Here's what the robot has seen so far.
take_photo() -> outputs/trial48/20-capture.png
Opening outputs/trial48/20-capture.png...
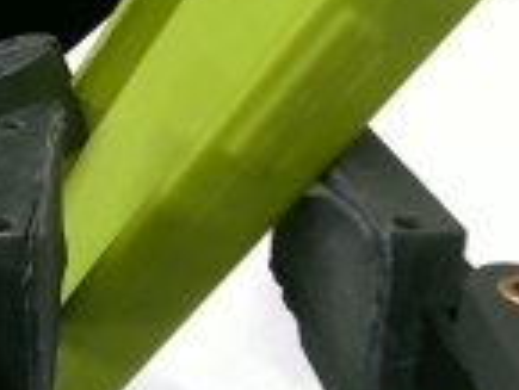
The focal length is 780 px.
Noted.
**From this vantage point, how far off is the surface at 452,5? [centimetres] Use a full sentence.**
From the viewpoint of this photo, the surface at 452,5 is 8.6cm away.

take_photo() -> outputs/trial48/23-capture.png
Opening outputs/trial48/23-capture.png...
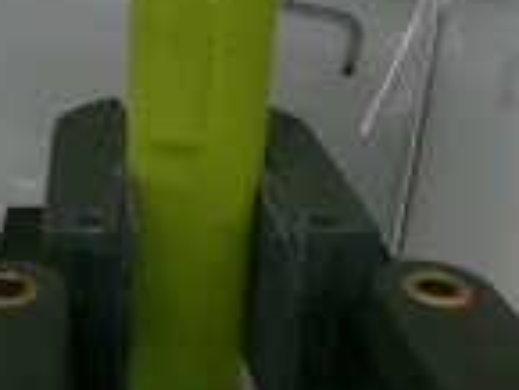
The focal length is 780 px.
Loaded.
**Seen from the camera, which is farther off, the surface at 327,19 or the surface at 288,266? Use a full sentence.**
Seen from the camera, of the surface at 327,19 and the surface at 288,266 the further one is the surface at 327,19.

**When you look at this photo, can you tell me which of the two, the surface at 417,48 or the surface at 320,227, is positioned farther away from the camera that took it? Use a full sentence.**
Seen from the camera, of the surface at 417,48 and the surface at 320,227 the further one is the surface at 417,48.

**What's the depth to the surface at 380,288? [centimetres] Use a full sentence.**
In this image, the depth of the surface at 380,288 is roughly 7.4cm.

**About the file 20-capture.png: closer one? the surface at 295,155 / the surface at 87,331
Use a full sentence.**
The nearer to the camera, of the surface at 295,155 and the surface at 87,331, is the surface at 295,155.

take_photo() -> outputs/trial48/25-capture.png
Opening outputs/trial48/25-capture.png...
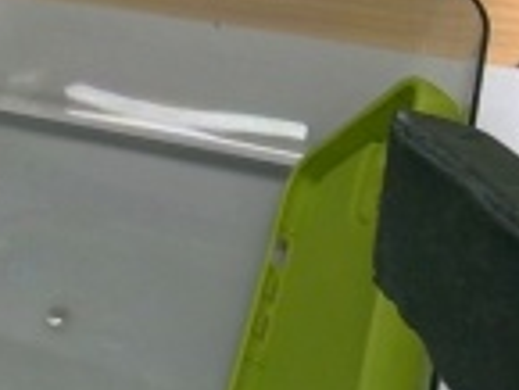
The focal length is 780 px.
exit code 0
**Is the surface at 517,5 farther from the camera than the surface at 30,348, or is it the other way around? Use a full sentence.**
Ranking the surface at 517,5 and the surface at 30,348 by depth, the farther comes out as the surface at 517,5.

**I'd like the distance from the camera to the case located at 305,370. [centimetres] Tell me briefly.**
The case located at 305,370 is at a depth of 21.8cm.

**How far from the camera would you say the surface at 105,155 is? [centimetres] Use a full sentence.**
Along the camera's viewing axis, the surface at 105,155 is 30.6cm out.

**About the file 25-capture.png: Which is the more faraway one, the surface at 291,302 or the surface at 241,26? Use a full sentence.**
Checking the surface at 291,302 against the surface at 241,26, the farther from the camera turns out to be the surface at 241,26.

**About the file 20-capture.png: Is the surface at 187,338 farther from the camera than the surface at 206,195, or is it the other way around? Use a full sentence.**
Between the surface at 187,338 and the surface at 206,195, the one lying at greater depth is the surface at 187,338.

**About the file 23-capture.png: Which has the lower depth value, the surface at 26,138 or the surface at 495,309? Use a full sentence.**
Of the surface at 26,138 and the surface at 495,309, the lower depth value goes to the surface at 495,309.

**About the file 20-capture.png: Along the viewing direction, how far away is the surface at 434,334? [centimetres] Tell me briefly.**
The surface at 434,334 is at a depth of 8.1cm.

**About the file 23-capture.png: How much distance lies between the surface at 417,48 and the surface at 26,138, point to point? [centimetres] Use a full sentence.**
From the surface at 417,48 to the surface at 26,138 it is 10.4cm.

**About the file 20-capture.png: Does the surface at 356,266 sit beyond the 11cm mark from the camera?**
No

